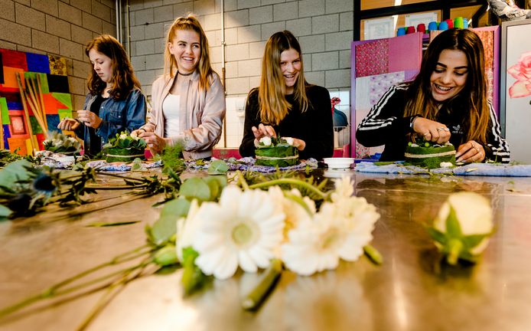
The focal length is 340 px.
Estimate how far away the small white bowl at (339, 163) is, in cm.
135.4
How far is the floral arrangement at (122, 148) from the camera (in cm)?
155.3
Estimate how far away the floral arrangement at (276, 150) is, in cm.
134.2
